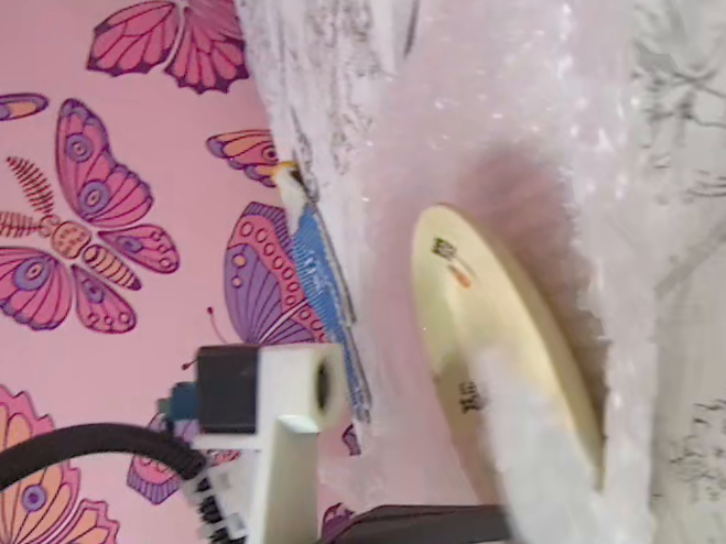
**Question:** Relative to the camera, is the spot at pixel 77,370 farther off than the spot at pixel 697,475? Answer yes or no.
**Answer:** Yes.

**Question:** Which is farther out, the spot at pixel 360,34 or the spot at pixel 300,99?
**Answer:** The spot at pixel 300,99, by depth.

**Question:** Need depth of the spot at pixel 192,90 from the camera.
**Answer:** I'd say 90.2 cm.

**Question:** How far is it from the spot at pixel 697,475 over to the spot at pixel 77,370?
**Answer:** They're about 73.1 cm apart.

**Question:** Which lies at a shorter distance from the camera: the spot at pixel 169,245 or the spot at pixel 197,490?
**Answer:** I'd say the spot at pixel 197,490.

